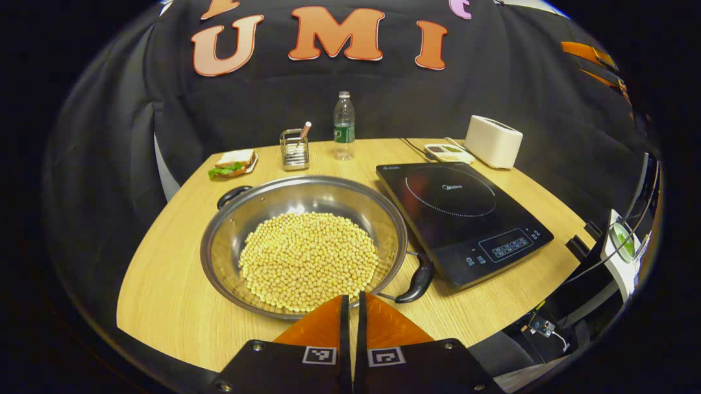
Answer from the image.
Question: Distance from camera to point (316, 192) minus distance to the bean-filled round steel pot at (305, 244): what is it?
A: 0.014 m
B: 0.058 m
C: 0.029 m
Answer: B

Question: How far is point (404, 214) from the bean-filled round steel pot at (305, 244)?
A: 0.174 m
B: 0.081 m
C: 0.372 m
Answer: A

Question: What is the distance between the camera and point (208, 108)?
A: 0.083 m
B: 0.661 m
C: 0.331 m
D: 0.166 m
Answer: B

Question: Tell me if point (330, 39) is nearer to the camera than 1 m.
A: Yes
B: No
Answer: A

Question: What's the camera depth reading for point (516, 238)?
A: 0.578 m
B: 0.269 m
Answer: B

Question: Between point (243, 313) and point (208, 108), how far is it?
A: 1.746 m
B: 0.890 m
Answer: B

